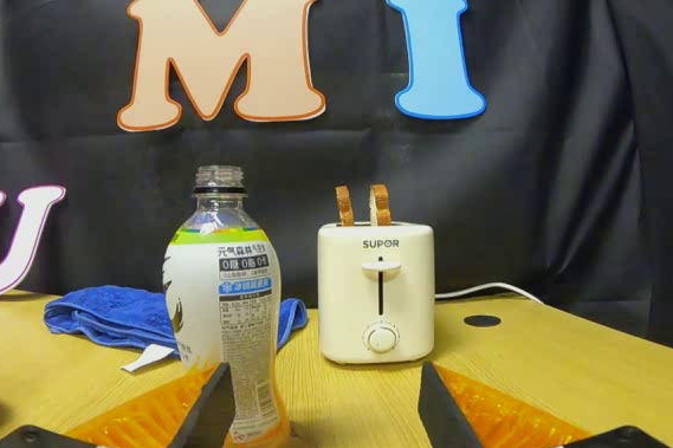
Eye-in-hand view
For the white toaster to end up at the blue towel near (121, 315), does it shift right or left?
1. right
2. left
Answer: 2
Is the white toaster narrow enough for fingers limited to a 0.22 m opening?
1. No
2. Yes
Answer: 2
